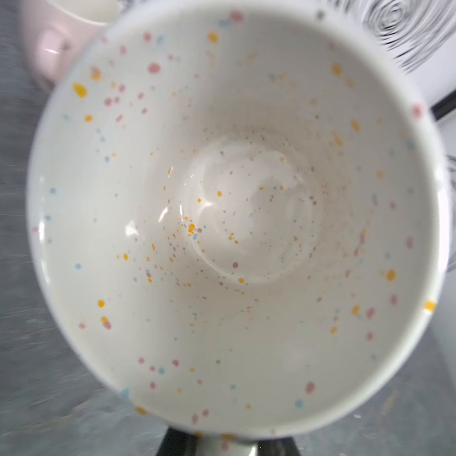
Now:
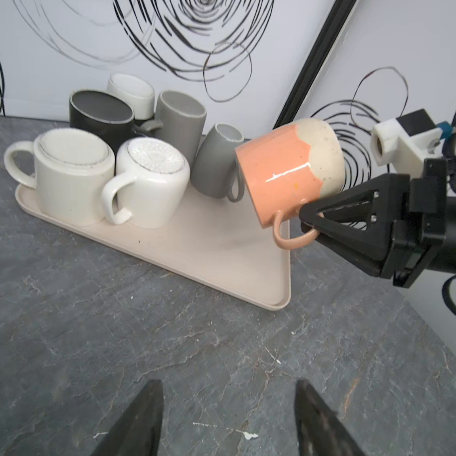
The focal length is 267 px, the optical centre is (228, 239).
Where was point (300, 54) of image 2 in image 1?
[431, 98]
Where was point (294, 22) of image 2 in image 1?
[444, 70]
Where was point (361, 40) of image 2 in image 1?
out of view
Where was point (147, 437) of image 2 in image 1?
on the gripper
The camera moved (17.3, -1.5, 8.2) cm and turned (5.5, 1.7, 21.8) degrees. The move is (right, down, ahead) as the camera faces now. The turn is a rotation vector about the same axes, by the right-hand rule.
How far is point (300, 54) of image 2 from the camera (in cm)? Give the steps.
In image 1: (431, 98)
Lens distortion: small, but non-square pixels can throw off triangulation
Depth ~ 64.2 cm
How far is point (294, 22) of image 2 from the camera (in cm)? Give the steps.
In image 1: (444, 70)
Lens distortion: small, but non-square pixels can throw off triangulation
Depth ~ 58.0 cm
